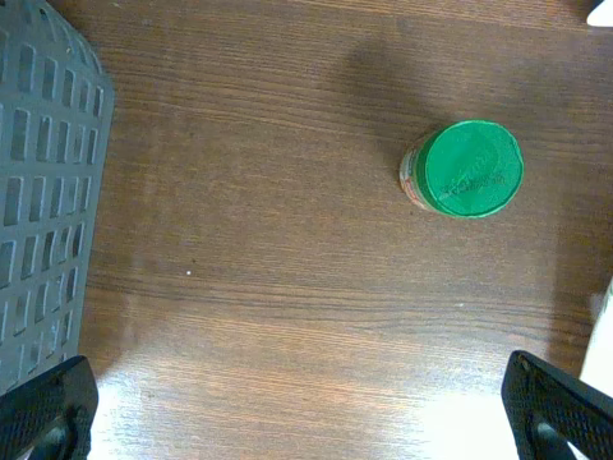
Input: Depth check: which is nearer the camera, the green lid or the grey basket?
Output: The grey basket is closer to the camera.
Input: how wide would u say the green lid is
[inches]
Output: Just about 2.7 inches.
